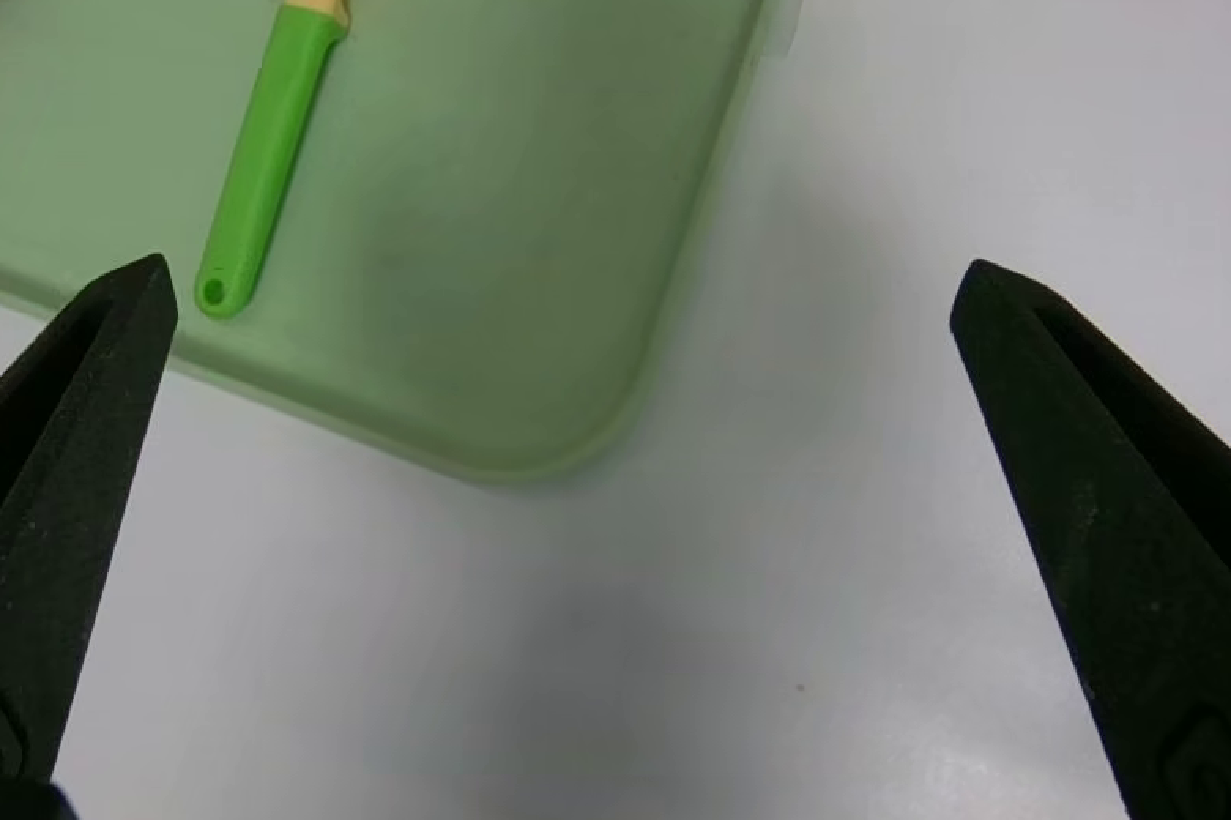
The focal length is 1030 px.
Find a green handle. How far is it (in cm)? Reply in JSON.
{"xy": [306, 35], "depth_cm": 24.3}
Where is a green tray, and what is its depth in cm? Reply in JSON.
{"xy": [3, 145], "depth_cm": 28.1}
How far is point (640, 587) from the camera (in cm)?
22.3
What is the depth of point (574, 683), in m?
0.225
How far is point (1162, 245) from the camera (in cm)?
20.1
